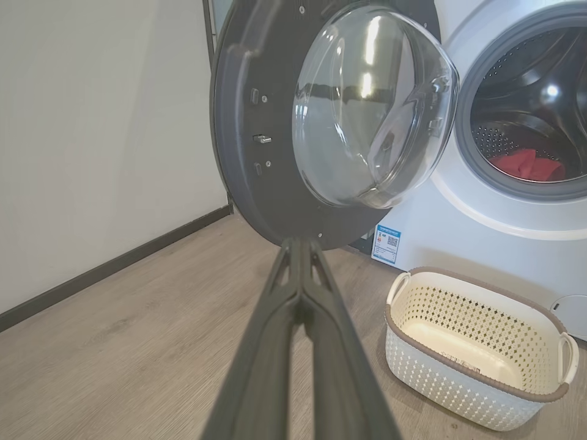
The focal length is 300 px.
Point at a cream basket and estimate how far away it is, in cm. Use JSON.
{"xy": [469, 385], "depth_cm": 45.8}
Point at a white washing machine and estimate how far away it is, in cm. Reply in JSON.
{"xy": [531, 256], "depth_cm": 63.2}
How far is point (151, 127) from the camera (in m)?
0.891
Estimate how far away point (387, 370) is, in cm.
61.6
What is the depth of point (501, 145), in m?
0.605
